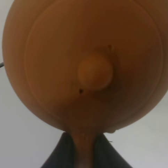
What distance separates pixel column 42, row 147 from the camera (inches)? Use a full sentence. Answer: Pixel column 42, row 147 sits 11.7 in from the camera.
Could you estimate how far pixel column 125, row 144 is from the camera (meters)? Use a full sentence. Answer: The z-distance from the camera to pixel column 125, row 144 is 0.310 m.
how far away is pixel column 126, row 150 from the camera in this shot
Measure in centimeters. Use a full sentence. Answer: In this image, the depth of pixel column 126, row 150 is roughly 31.8 cm.
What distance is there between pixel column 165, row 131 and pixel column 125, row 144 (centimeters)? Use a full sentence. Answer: The distance from pixel column 165, row 131 to pixel column 125, row 144 is 8.1 cm.
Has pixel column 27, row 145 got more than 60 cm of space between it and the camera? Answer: No.
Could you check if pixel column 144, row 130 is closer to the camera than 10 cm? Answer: No.
